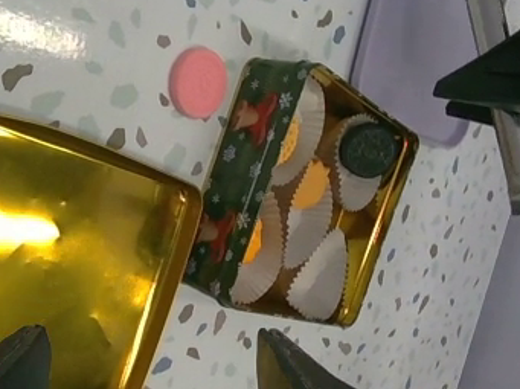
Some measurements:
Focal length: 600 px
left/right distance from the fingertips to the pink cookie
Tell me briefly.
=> Roughly 0.8 in to the right.
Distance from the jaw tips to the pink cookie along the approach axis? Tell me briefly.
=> About 9.9 in along the axis.
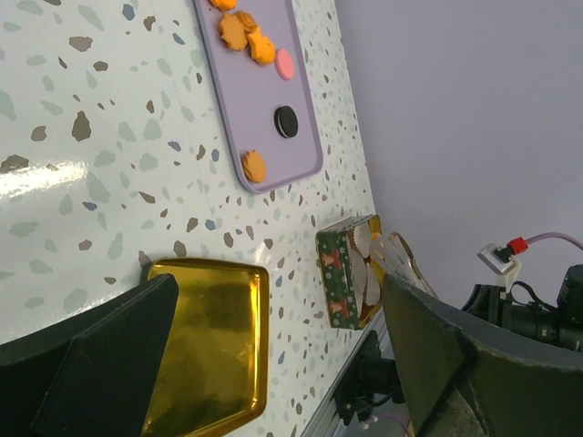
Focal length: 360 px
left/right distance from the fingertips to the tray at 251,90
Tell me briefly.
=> Roughly 2.0 in to the left.
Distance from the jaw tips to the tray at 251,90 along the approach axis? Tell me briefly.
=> About 14.3 in along the axis.
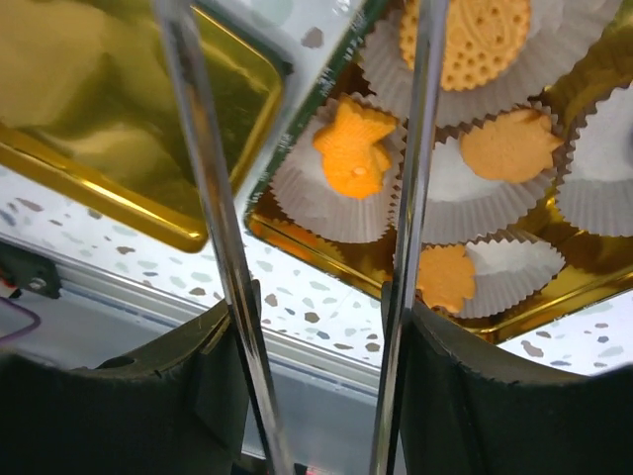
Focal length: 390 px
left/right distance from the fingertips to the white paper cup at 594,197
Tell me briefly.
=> Roughly 4.9 in to the right.
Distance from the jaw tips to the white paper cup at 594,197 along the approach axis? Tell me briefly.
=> About 1.8 in along the axis.
